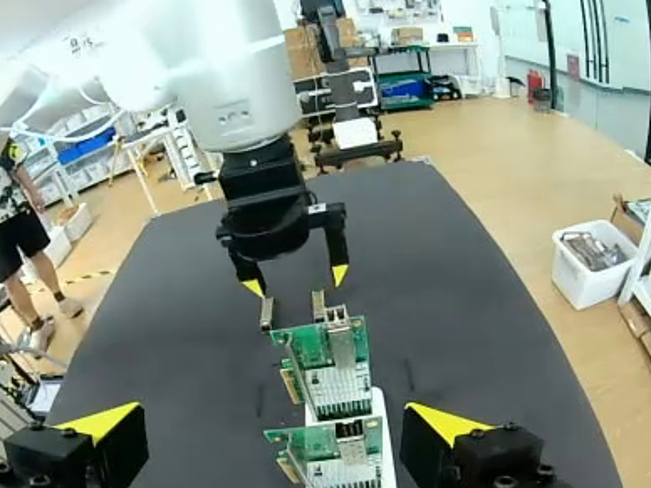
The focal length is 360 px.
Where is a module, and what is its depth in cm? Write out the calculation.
Position in the image: (326, 364)
Edge pixels: (283, 360), (368, 351)
Size in the image = √((368 − 283)² + (360 − 351)²) = 85 px
True size ≈ 6.2 cm
Distance = focal length × true size / size in the image = 360 × 6.2 / 85 = 26.3 cm
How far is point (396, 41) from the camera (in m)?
2.785
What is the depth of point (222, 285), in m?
0.544
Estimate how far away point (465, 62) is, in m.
2.854
